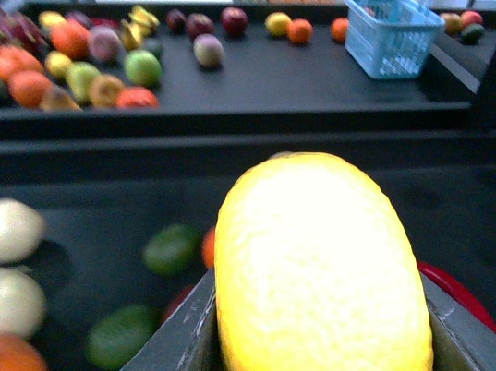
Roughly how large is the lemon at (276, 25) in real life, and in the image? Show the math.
Physical size ≈ 8.6 cm
Edges: (273, 36), (281, 12)
Apparent size = √((281 - 273)² + (36 - 12)²) = 25 px
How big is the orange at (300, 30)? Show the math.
Physical size ≈ 8.2 cm
Edges: (300, 18), (300, 44)
Apparent size = 44 - 18 = 26 px
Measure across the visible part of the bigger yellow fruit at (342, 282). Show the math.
Physical size ≈ 4.4 cm
Edges: (216, 287), (420, 280)
Apparent size = √((420 - 216)² + (287 - 280)²) = 204 px
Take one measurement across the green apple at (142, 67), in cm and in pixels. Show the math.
Physical size ≈ 8.9 cm
Edges: (124, 63), (161, 72)
Apparent size = √((161 - 124)² + (72 - 63)²) = 38 px
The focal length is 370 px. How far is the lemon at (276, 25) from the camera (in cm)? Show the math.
Depth = focal length · physical size / apparent size = 370 · 8.6 / 25 = 127.3 cm
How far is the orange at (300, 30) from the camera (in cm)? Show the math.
Depth = focal length · physical size / apparent size = 370 · 8.2 / 26 = 116.7 cm
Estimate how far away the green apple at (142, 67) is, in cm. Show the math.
Depth = focal length · physical size / apparent size = 370 · 8.9 / 38 = 86.7 cm
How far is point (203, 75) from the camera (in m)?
1.00
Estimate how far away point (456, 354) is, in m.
0.07
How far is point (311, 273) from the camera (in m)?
0.07
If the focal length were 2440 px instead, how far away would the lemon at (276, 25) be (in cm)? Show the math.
Depth = focal length · physical size / apparent size = 2440 · 8.6 / 25 = 839.4 cm
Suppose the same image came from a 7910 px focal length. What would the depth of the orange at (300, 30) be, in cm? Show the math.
Depth = focal length · physical size / apparent size = 7910 · 8.2 / 26 = 2494.7 cm
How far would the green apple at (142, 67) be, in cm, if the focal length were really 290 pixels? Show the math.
Depth = focal length · physical size / apparent size = 290 · 8.9 / 38 = 67.9 cm
